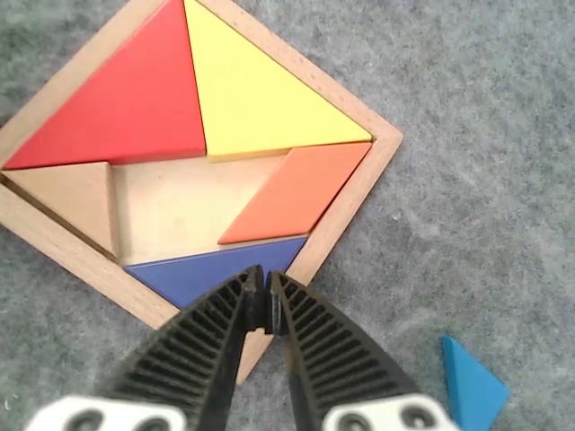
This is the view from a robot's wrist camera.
[request] If you stretched a string from the spot at pixel (203, 219) straight to the yellow triangle at (256, 100), how long would it be? I need it in inches. No need to be exact.
[reply] 2 inches
[request] Would the small blue triangle at (472, 389) be more than 4 inches from the camera in this shot? Answer yes or no.
[reply] yes
[request] Tell me the distance between the spot at pixel (88, 107) and the orange parallelogram at (296, 192). I need it in inches. No need to be exact.
[reply] 3 inches
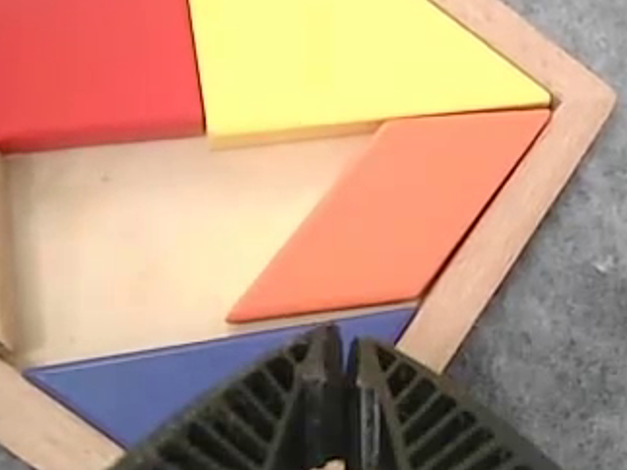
[request] If you stretched a string from the spot at pixel (286, 371) straight to the spot at pixel (449, 463), how long would it be? I need it in inches. No need to be exact.
[reply] 1 inch
[request] Would the dark blue triangle at (144, 389) be more than 5 inches from the camera in this shot? Answer yes or no.
[reply] yes
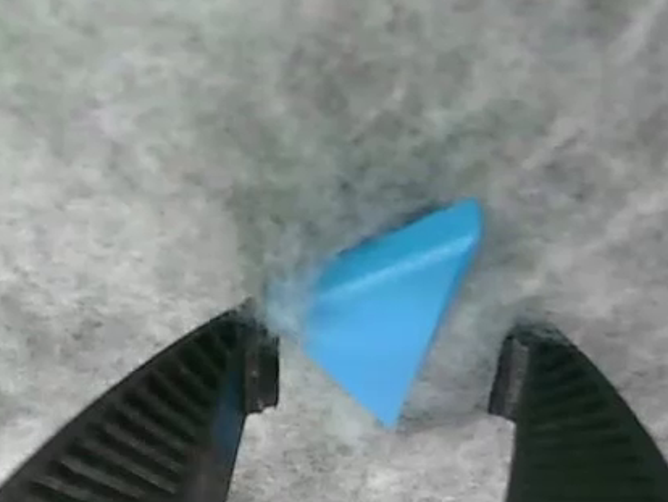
[request] If you stretched a string from the spot at pixel (286, 241) straight to the spot at pixel (421, 355), how long would it be? I need it in inches. No need to be exact.
[reply] 1 inch
[request] Would the light blue triangle at (392, 294) be more than 5.6 inches from the camera in this shot? Answer yes or no.
[reply] no
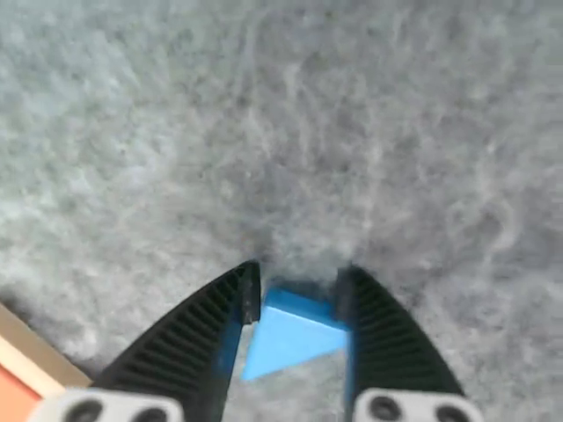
[request] If you stretched a string from the spot at pixel (47, 67) straight to the blue triangle at (290, 338), how long would it be? I need it in inches. No need to be exact.
[reply] 4 inches
[request] Would the spot at pixel (47, 67) be more than 2 inches from the camera in this shot? Answer yes or no.
[reply] yes
